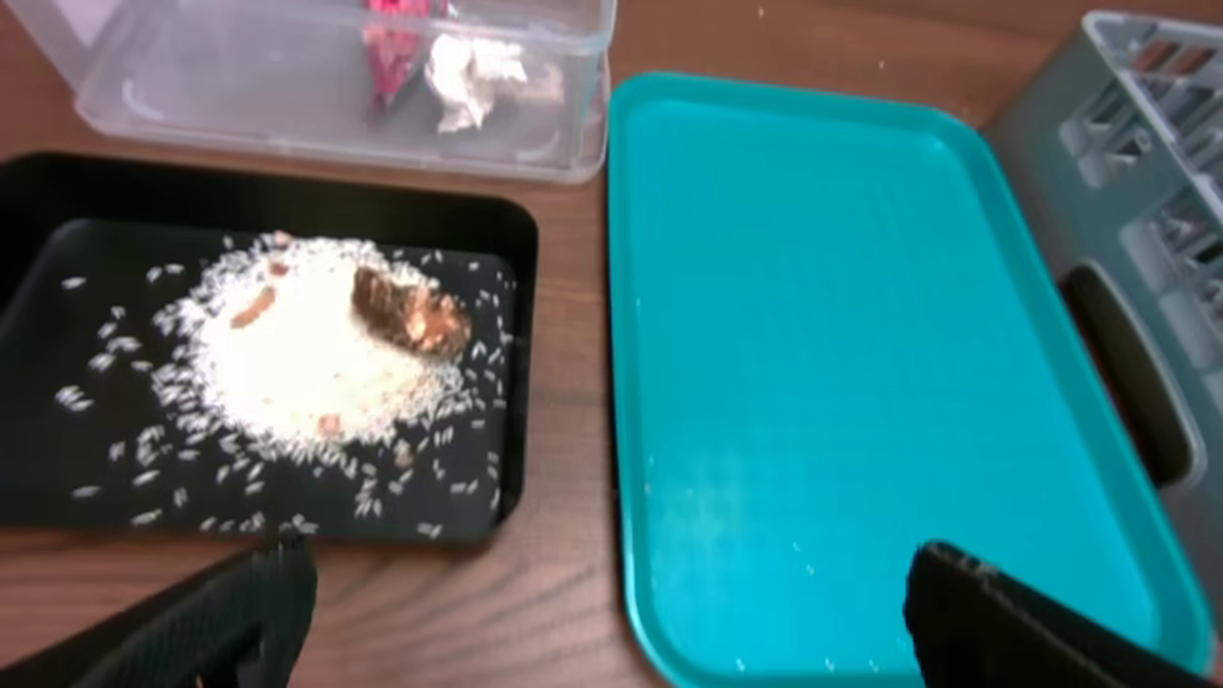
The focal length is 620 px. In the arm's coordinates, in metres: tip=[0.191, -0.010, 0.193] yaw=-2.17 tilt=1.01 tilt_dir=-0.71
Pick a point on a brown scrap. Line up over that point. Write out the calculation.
Brown scrap: at (264, 299)
Going straight down, the gripper lands at: (527, 663)
Error right in the picture ≈ -0.152 m
Error up in the picture ≈ 0.168 m
Picture right, in the arm's axes = (cos(yaw), sin(yaw)) = (cos(-2.17), sin(-2.17)) = (-0.564, -0.826)
Picture up, in the arm's axes = (-sin(yaw), cos(yaw)) = (0.826, -0.564)
Move = error right × picture right + error up × picture up = -0.152 × (-0.564, -0.826) + 0.168 × (0.826, -0.564) = (0.224, 0.031) m
Target = tip + move = (0.191, -0.010) + (0.224, 0.031) = (0.415, 0.021) m
Distance to move = √(0.224² + 0.031²) = 0.226 m
Lined up to begin with (within 0.02 m)? 0.226 ≥ 0.02, so no
